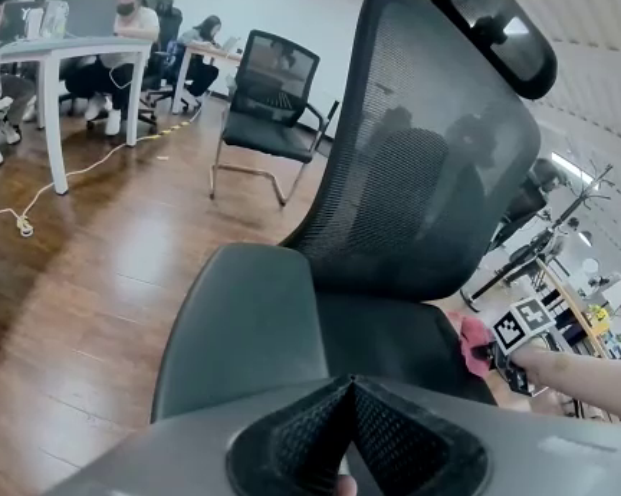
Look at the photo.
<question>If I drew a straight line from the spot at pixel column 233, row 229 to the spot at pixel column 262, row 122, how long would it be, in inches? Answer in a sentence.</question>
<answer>As the crow flies, the spot at pixel column 233, row 229 to the spot at pixel column 262, row 122 is 25.2 inches.</answer>
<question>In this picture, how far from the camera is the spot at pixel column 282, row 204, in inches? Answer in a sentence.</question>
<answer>Relative to the camera, the spot at pixel column 282, row 204 sits at a depth of 54.6 inches.</answer>
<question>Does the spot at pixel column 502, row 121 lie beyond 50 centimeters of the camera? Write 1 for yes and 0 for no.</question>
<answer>0</answer>
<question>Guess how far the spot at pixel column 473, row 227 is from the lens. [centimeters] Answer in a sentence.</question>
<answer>The spot at pixel column 473, row 227 lies at roughly 34.8 centimeters from the camera.</answer>
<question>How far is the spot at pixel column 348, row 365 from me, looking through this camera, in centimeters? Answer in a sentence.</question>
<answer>From the viewpoint of this photo, the spot at pixel column 348, row 365 is 30.1 centimeters away.</answer>
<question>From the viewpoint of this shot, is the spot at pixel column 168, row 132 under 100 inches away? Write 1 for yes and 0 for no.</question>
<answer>1</answer>
